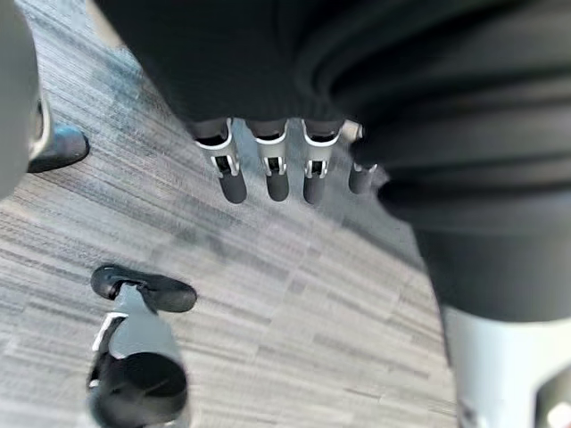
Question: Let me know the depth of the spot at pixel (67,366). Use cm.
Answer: Its depth is about 58.9 centimetres.

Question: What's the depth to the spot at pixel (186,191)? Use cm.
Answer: Maybe 59.6 centimetres.

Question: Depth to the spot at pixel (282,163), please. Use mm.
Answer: Close to 170 millimetres.

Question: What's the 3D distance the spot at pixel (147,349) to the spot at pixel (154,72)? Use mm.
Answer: Somewhere around 355 millimetres.

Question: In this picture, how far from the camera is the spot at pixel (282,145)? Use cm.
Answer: Its depth is about 15.4 centimetres.

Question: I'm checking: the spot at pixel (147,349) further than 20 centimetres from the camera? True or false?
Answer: True

